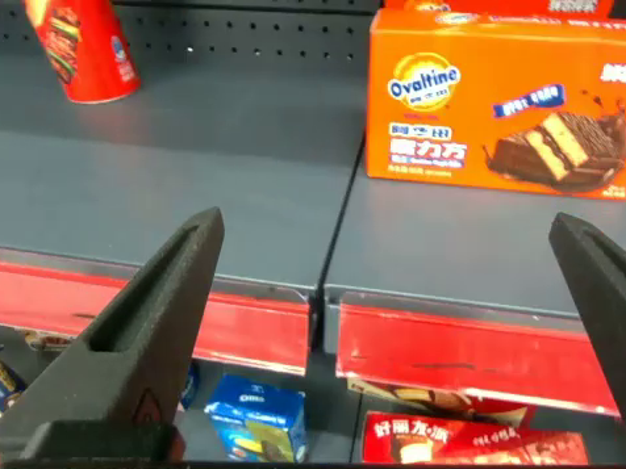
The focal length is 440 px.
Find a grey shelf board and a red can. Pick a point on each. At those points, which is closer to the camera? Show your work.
Grey shelf board: pixel (442, 243), depth ≈ 26.2 cm
Red can: pixel (76, 24), depth ≈ 34.9 cm
Comparison: 26.2 < 34.9
Answer: grey shelf board
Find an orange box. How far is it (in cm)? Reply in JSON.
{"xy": [524, 104], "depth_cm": 26.4}
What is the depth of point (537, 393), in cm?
22.1
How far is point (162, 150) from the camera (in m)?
0.33
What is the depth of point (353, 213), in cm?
28.2
